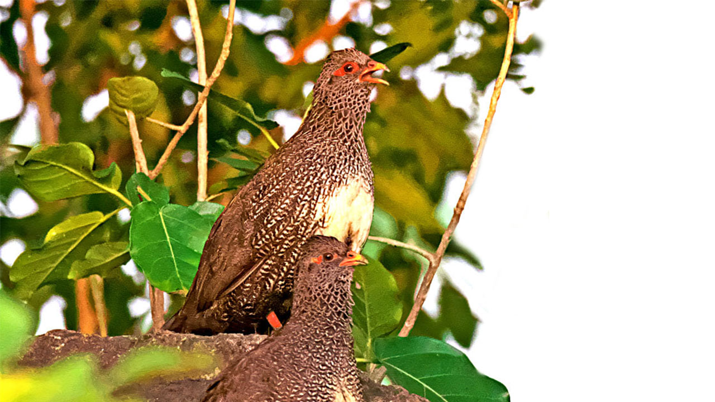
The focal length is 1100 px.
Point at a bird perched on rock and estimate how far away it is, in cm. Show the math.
Location: (288, 207)
Edge pixels: (209, 332), (382, 63)
Apparent span = sqrt((382 - 209)^2 + (332 - 63)^2) = 320 px
True span: about 21.5 cm
Depth = focal length * true span / apparent span = 1100 * 21.5 / 320 = 73.9 cm
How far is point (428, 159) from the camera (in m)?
1.041
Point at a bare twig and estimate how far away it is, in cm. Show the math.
Location: (143, 168)
Edge pixels: (130, 111), (158, 328)
Apparent span = sqrt((158 - 130)^2 + (328 - 111)^2) = 219 px
True span: about 18.8 cm
Depth = focal length * true span / apparent span = 1100 * 18.8 / 219 = 94.4 cm
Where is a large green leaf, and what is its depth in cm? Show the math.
Location: (226, 101)
Edge pixels: (161, 70), (277, 126)
Apparent span = sqrt((277 - 161)^2 + (126 - 70)^2) = 129 px
True span: about 10.4 cm
Depth = focal length * true span / apparent span = 1100 * 10.4 / 129 = 88.7 cm
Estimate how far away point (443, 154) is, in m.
1.043
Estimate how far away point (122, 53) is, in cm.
107.5
